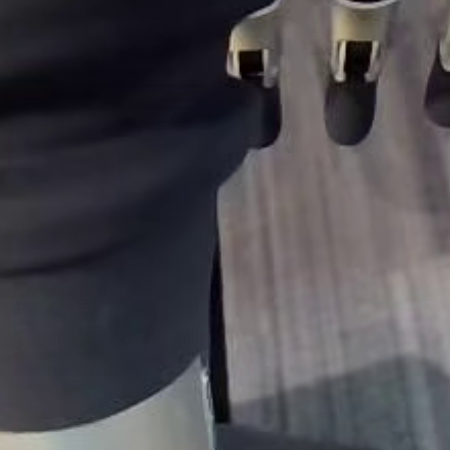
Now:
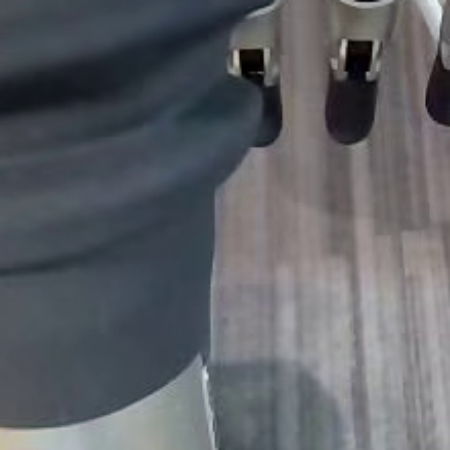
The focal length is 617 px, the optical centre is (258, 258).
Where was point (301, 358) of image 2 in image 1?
[427, 357]
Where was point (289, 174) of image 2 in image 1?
[387, 184]
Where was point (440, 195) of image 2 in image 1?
out of view
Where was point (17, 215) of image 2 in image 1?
on the gripper
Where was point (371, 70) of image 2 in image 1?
on the gripper
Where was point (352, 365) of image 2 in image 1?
out of view
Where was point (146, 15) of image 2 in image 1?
on the gripper
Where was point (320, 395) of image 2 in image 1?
out of view
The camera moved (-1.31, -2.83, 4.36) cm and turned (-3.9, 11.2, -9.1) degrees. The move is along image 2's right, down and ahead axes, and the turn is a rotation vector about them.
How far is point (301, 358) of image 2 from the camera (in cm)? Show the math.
Same point in image 1: (427, 357)
Lens distortion: small
Without the rotation = (427, 357) rotated by (3.9, -11.2, 9.1) degrees = (288, 327)
Disparity in y = 327 − 358 = -31 px
Pixels from centre = 327 − 258 = 69 px
Depth = (focal length × move down − pixels from centre × move ahead) ÷ disparity = (617 × (-2.83) − 69 × 4.36) ÷ (-31) = (-1746.11 − 300.84) ÷ (-31) = -2046.95 ÷ (-31) = 66.0 cm
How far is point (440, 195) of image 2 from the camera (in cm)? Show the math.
Same point in image 1: out of view, so can't triangulate
Estimated depth ≈ 65.2 cm
